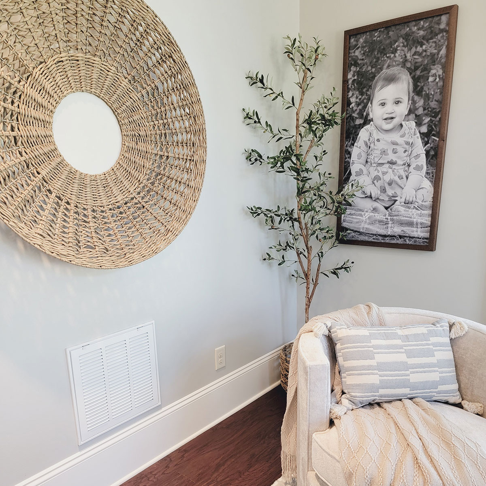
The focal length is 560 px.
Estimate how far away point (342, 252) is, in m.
3.003
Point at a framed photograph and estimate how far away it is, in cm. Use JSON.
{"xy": [396, 127], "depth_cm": 269.4}
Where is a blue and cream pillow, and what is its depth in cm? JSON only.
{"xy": [395, 363], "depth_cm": 214.7}
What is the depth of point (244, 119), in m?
2.716
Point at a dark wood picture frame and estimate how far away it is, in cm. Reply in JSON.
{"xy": [359, 123], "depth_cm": 280.3}
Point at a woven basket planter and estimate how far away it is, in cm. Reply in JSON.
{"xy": [285, 365], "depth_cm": 290.6}
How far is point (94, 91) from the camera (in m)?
2.133
